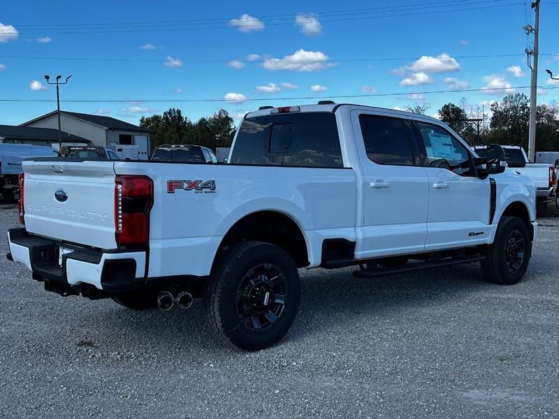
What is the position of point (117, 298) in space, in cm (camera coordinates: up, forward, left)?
(-82, 536, 149)

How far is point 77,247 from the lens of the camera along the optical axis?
14.5ft

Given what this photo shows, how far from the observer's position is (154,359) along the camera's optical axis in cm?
457

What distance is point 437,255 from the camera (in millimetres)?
6492

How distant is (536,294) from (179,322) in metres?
4.11

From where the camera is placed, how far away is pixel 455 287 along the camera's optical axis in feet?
23.5

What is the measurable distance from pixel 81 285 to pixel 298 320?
217cm

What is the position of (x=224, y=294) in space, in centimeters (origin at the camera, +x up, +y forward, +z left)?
(-65, 445, 42)

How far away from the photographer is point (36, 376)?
4199 millimetres

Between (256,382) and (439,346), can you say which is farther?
(439,346)

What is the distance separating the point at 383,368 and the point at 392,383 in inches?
11.0

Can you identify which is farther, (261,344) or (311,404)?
(261,344)

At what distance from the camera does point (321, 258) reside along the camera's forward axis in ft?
16.9

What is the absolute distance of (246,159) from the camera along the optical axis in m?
6.47

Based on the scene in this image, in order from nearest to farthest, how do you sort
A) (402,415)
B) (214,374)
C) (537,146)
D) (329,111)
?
(402,415)
(214,374)
(329,111)
(537,146)

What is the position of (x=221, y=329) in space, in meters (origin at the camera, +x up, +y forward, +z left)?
(-0.92, 4.45, 0.45)

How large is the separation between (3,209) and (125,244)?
1641 centimetres

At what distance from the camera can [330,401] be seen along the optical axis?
3.78m

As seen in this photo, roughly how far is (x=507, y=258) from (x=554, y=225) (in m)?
7.80

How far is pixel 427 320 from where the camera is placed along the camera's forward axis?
5.63 m

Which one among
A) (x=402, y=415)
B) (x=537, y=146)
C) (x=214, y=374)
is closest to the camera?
(x=402, y=415)

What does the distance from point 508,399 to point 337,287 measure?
3.41 meters
